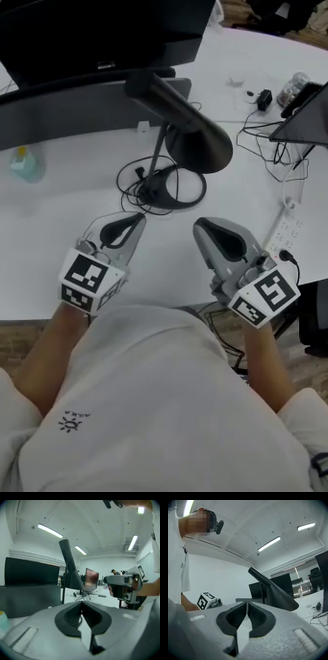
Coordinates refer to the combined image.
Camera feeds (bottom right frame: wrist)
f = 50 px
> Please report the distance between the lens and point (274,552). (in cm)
about 280.6 centimeters
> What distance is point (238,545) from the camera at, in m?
about 2.212 meters
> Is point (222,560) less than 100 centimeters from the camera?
no
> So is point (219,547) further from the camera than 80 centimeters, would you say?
yes
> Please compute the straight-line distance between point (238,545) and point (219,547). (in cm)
about 102.3 centimeters
